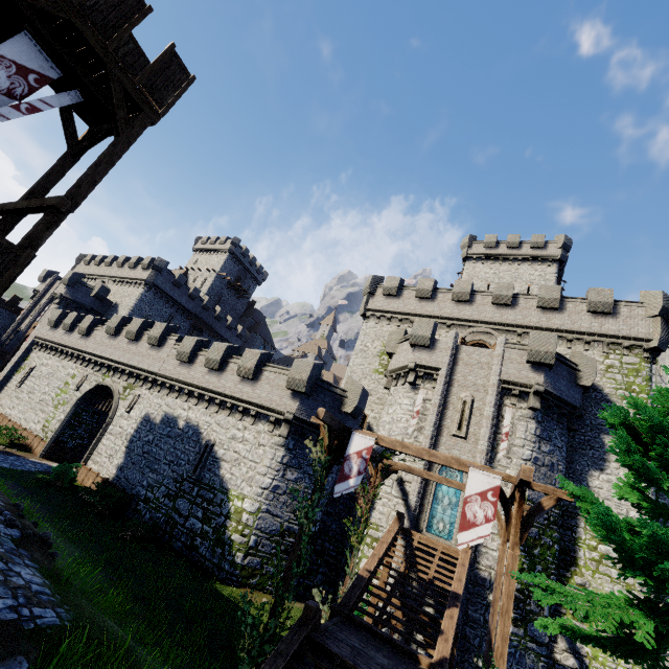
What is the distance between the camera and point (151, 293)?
145 feet

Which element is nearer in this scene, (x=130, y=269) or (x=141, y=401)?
(x=141, y=401)

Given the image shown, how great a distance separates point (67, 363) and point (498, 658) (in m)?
36.4

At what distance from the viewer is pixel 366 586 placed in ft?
39.0

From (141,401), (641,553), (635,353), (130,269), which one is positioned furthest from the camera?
(130,269)

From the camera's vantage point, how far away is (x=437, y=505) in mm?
18219

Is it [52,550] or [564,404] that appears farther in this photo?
[564,404]

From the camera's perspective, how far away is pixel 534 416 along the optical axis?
733 inches

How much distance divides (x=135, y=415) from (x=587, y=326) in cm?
3204

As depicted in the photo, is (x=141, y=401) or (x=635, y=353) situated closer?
(x=635, y=353)

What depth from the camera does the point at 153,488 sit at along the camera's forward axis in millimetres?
20344

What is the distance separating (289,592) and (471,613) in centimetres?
1094

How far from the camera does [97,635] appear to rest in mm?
5270

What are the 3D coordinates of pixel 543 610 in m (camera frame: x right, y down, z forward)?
(9.80, 12.99, 15.72)

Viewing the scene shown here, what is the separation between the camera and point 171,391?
2384cm

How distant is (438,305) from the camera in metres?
27.6

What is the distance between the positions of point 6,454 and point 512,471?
32217 mm

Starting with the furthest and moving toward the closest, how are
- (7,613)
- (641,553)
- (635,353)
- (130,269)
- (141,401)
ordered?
(130,269) > (141,401) > (635,353) > (641,553) > (7,613)

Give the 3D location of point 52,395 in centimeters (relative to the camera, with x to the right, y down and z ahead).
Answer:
(-2424, 526, 2878)

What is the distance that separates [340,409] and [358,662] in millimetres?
12533

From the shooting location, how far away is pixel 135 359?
2630 centimetres

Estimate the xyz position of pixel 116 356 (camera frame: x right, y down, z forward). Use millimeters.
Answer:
(-17796, 1835, 27312)

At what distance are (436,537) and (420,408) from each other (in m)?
6.95
